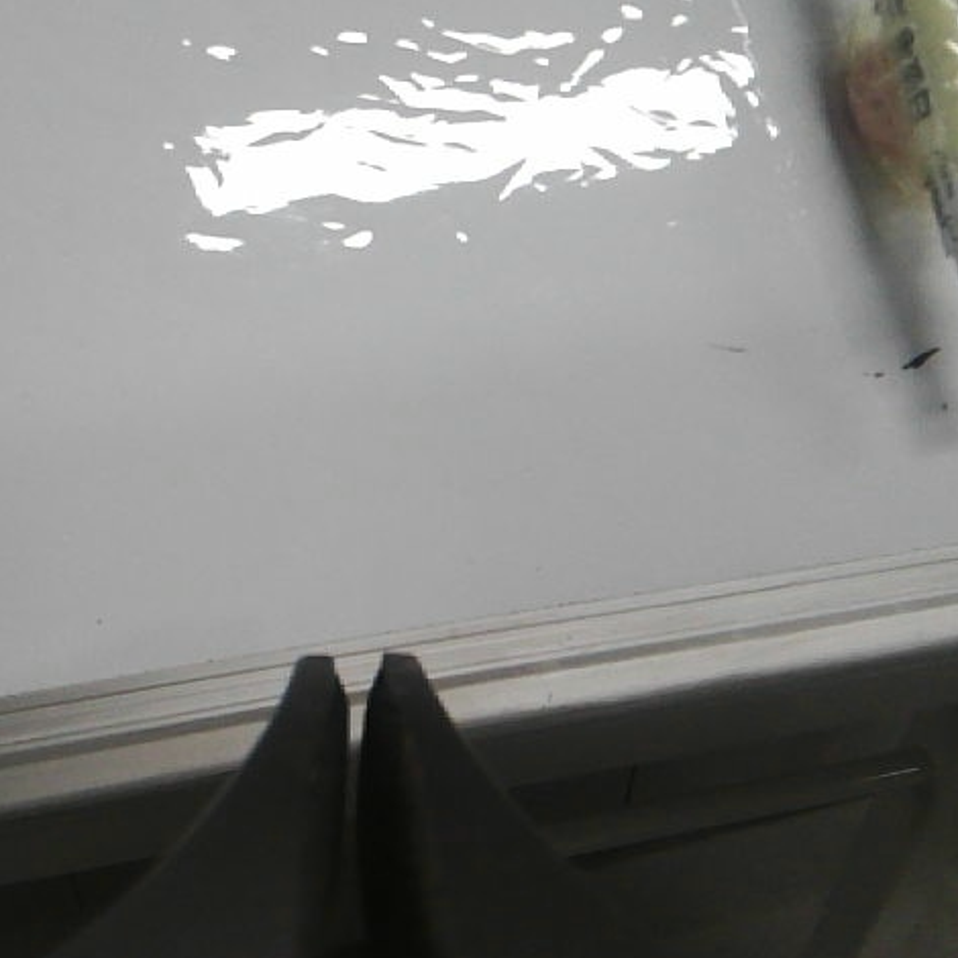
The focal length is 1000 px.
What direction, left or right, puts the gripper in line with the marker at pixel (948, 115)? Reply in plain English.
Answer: Right for the marker at pixel (948, 115).
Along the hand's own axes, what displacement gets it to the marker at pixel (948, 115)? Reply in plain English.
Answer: It's 11.4 cm right, 6.2 cm up and 10.3 cm forward.
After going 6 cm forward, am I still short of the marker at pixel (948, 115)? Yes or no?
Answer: yes
